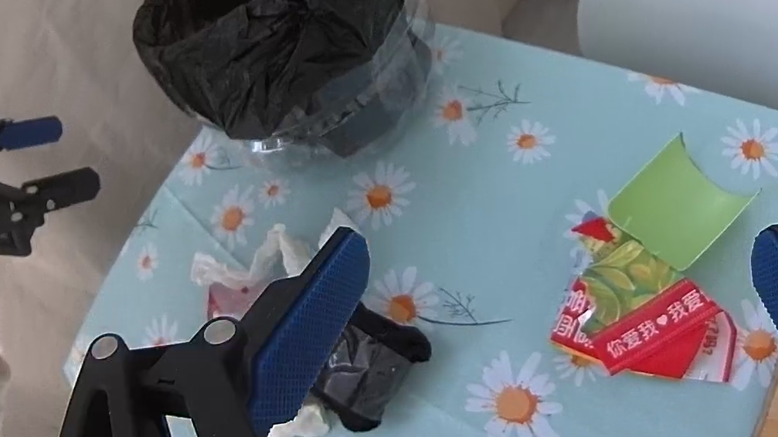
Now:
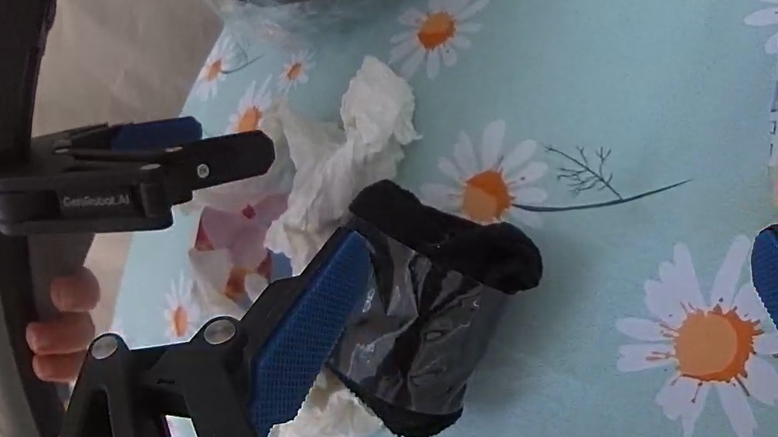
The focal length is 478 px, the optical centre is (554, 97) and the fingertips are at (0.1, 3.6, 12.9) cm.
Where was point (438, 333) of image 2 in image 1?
[379, 374]
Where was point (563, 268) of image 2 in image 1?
[441, 354]
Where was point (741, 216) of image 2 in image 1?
[538, 342]
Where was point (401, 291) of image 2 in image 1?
[360, 355]
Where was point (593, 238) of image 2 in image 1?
[459, 341]
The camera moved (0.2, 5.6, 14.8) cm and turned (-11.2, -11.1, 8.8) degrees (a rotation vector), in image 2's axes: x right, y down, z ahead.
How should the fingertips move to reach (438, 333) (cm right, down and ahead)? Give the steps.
In image 1: (379, 374)
Lens distortion: too large to triangulate
Depth ≈ 12.6 cm
Right of the camera ≈ -3.4 cm
Down from the camera ≈ 7.0 cm
From the fingertips = (right, down, depth) − fingertips = (-3.4, 7.0, 12.6) − (0.1, 3.6, 12.9) = (-3.5, 3.4, -0.3) cm
Between the fingers? no
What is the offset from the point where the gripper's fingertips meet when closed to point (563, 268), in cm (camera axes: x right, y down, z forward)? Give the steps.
In image 1: (441, 354)
Lens distortion: too large to triangulate
Depth ≈ 16.4 cm
Right of the camera ≈ 0.3 cm
Down from the camera ≈ 6.2 cm
From the fingertips = (right, down, depth) − fingertips = (0.3, 6.2, 16.4) − (0.1, 3.6, 12.9) = (0.2, 2.6, 3.5) cm
Between the fingers? no
